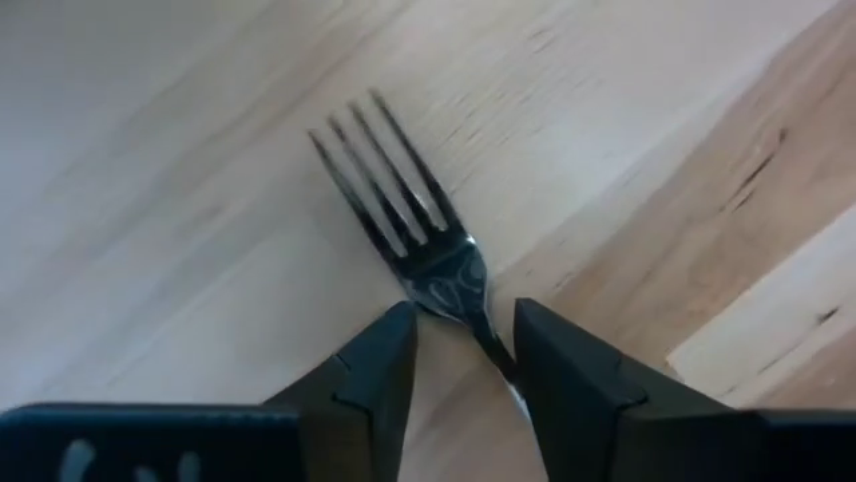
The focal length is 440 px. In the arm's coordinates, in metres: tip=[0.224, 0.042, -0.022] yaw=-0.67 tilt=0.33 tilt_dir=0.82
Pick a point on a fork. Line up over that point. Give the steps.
Fork: pixel (438, 268)
Where the gripper would land: (470, 320)
Offset right in the picture ~ -0.009 m
Offset up in the picture ~ 0.013 m
Picture right, in the arm's axes = (cos(yaw), sin(yaw)) = (cos(-0.67), sin(-0.67)) = (0.784, -0.621)
Picture up, in the arm's axes = (-sin(yaw), cos(yaw)) = (0.621, 0.784)
Move = offset right * picture right + offset up * picture up = -0.009 * (0.784, -0.621) + 0.013 * (0.621, 0.784) = (0.001, 0.016) m
Goal = tip + move = (0.224, 0.042) + (0.001, 0.016) = (0.225, 0.058) m
Length of the move = sqrt(0.001**2 + 0.016**2) = 0.016 m
Lined up to begin with (within 0.02 m)? 0.016 < 0.02, so yes
